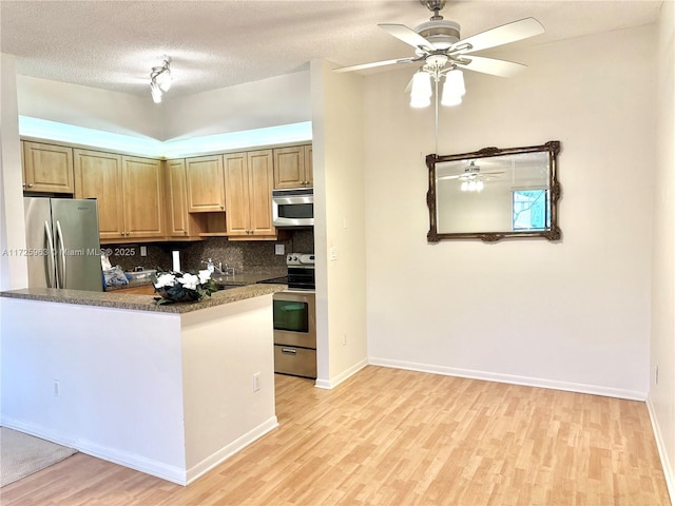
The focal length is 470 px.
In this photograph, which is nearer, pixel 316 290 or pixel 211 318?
pixel 211 318

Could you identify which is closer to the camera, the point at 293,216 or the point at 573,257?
the point at 573,257

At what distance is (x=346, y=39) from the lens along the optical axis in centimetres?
357

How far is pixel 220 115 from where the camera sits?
16.9 feet

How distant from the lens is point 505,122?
4.01 m

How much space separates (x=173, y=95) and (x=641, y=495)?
534cm

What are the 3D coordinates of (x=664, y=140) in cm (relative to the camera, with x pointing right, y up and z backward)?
(199, 68, -287)

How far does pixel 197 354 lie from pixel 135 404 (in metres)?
0.51

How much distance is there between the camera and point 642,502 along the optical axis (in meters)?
2.38

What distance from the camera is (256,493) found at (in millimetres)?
2531

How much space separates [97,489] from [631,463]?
3.04m

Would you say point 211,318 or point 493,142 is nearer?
point 211,318

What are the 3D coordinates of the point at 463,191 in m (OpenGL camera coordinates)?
(1.12, 0.55, -4.19)

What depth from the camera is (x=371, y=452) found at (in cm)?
297

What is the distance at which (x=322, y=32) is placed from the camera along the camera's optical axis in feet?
11.2

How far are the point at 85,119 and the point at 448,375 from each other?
4.42 metres

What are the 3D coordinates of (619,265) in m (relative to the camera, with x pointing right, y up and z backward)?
(2.19, -0.09, -3.65)

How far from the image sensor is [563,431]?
318cm

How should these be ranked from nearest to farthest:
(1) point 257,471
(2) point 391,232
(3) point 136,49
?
(1) point 257,471, (3) point 136,49, (2) point 391,232

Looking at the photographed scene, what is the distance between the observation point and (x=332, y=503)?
2.44 metres

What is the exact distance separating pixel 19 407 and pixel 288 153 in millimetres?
3118

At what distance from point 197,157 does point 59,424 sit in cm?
317

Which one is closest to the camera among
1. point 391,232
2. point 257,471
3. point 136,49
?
point 257,471
